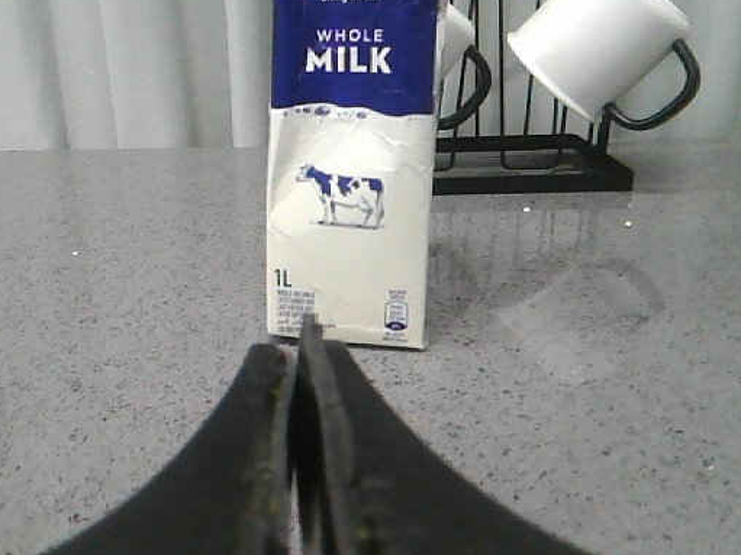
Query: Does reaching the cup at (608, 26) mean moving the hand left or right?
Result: Right.
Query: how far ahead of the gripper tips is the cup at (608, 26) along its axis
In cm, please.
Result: Roughly 38.9 cm.
